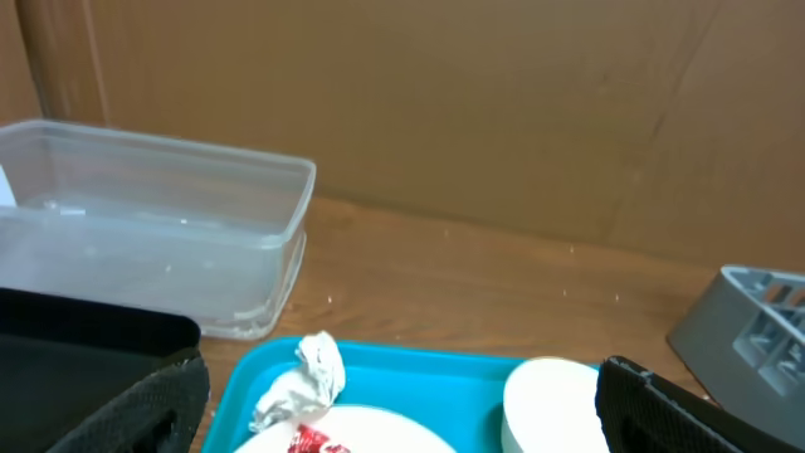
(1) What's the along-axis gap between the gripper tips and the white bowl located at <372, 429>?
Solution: 5.0 inches.
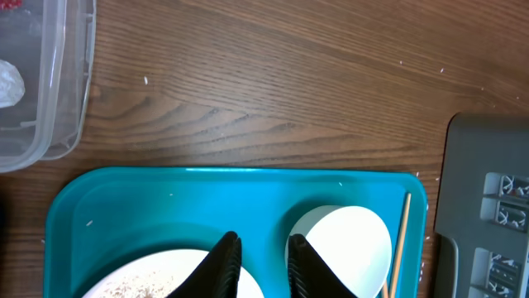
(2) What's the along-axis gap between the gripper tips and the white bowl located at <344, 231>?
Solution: 5.2 inches.
